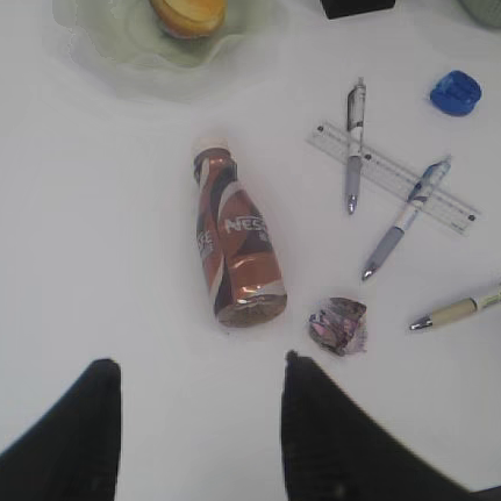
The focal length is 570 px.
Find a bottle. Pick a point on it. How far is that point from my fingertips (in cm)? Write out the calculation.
Where the fingertips would meet: pixel (202, 398), depth: about 12.0 cm
Bottle: pixel (238, 258), depth: about 42.0 cm
Ahead = object depth - fingertip depth = 42.0 - 12.0 = 30.0 cm
Right of the fingertips: about 3.2 cm
Down from the fingertips: about -2.4 cm
Distance = sqrt(ahead^2 + right^2 + down^2) = sqrt(30.0^2 + 3.2^2 + (-2.4)^2) = 30.3 cm
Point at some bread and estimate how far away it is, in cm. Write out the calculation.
Position in the image: (192, 12)
Edge pixels: (157, 13), (224, 13)
Span in pixels = 224 - 157 = 67 px
Physical span: about 6.7 cm
Depth = focal length * physical span / span in pixels = 570 * 6.7 / 67 = 57.0 cm
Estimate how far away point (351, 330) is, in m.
0.433
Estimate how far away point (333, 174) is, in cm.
51.5
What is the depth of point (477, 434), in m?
0.422
